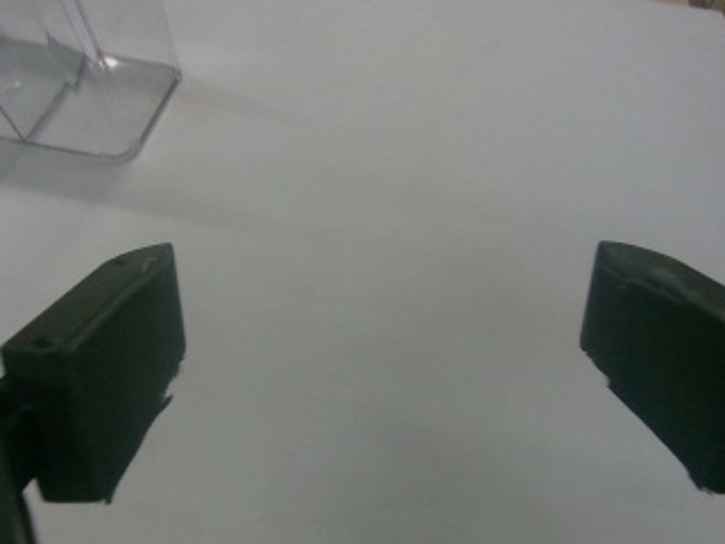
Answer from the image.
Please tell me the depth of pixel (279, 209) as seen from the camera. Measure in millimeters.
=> 187 millimeters
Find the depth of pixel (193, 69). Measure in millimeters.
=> 223 millimeters
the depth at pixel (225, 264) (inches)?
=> 6.8 inches
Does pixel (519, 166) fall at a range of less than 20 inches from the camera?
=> Yes
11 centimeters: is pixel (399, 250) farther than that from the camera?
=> Yes
